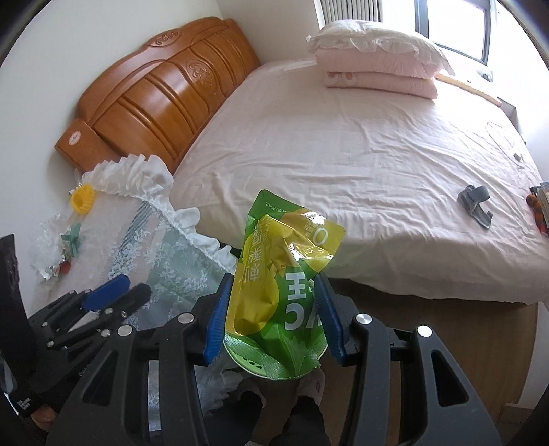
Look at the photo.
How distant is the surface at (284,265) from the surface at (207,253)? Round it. 40 cm
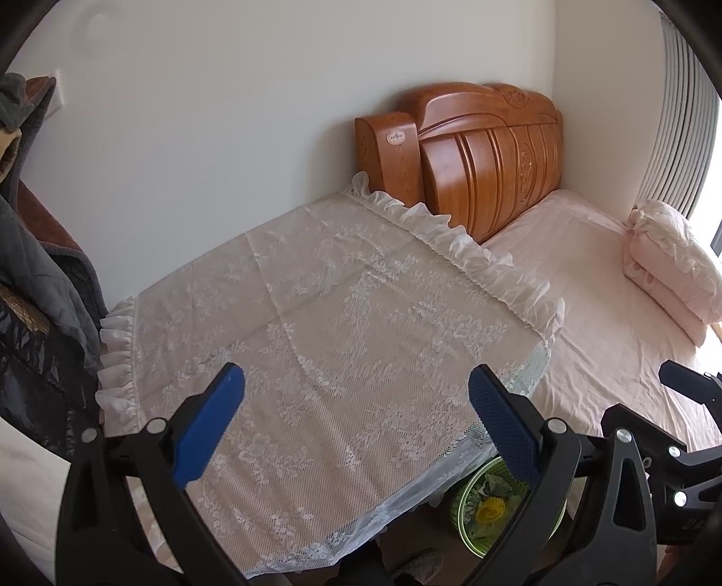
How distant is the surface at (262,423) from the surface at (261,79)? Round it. 63 cm
